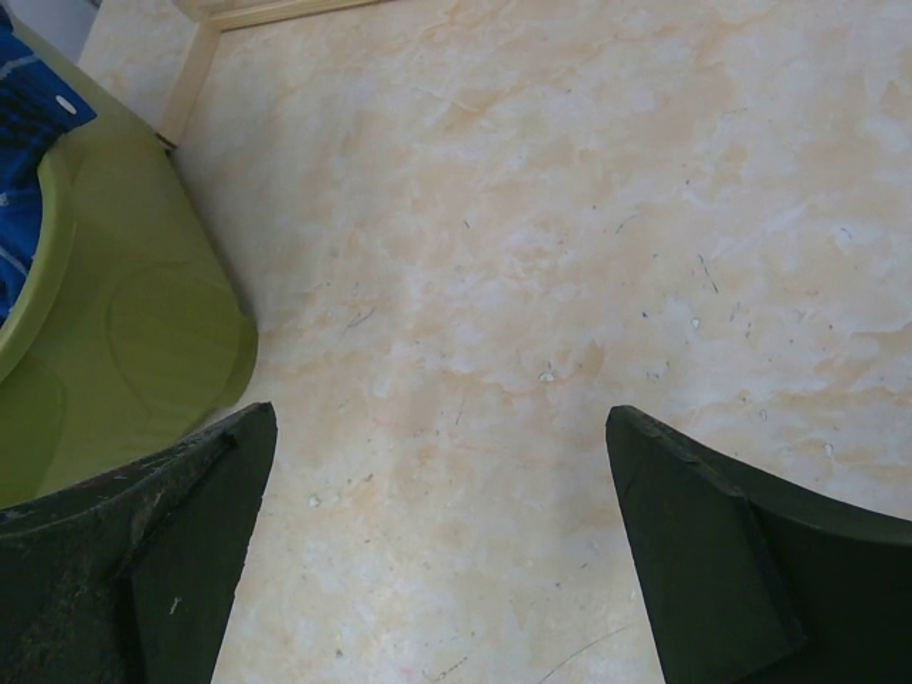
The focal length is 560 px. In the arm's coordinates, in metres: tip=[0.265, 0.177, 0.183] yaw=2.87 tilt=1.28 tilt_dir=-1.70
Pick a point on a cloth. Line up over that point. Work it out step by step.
Cloth: pixel (39, 107)
Spot straight below the gripper: (582, 494)
Error right in the picture ≈ -0.256 m
Error up in the picture ≈ 0.209 m
Picture right, in the arm's axes = (cos(yaw), sin(yaw)) = (cos(2.87), sin(2.87)) = (-0.963, 0.268)
Picture up, in the arm's axes = (-sin(yaw), cos(yaw)) = (-0.268, -0.963)
Move = error right * picture right + error up * picture up = -0.256 * (-0.963, 0.268) + 0.209 * (-0.268, -0.963) = (0.191, -0.270) m
Goal = tip + move = (0.265, 0.177) + (0.191, -0.270) = (0.456, -0.093) m
Distance to move = sqrt(0.191^2 + (-0.270)^2) = 0.331 m
Lined up before moving (within 0.02 m)? 0.331 >= 0.02, so no
